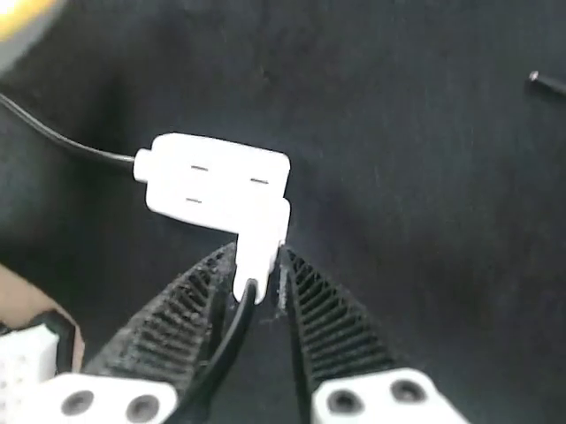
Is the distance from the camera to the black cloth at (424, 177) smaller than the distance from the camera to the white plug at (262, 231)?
Nope.
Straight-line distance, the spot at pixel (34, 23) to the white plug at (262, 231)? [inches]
4.7 inches.
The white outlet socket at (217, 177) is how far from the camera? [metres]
0.146 metres.
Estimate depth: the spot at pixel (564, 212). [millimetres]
150 millimetres.
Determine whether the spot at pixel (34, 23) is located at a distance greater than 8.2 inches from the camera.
Nope.
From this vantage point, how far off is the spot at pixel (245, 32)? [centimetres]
14.5 centimetres.
